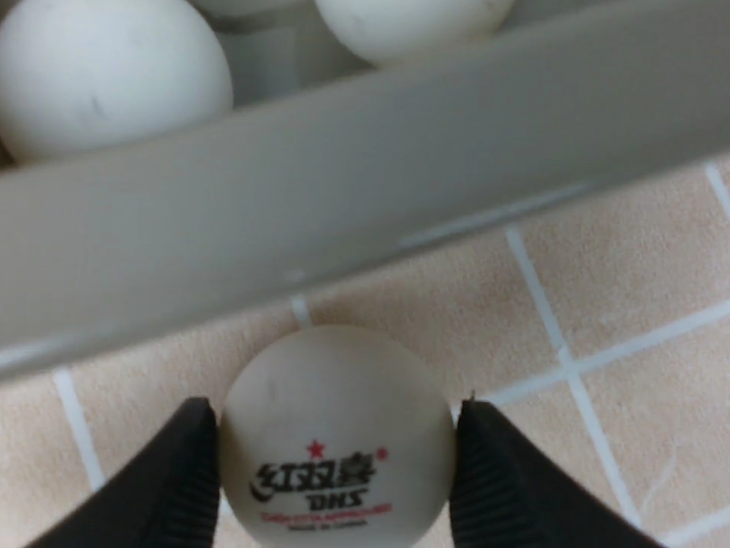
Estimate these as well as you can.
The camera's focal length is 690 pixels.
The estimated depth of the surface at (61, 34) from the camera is 99 millimeters.
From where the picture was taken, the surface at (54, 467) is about 126 millimeters away.
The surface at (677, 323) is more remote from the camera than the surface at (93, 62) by 52 millimeters.
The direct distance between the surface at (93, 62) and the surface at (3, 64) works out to 15 millimeters.
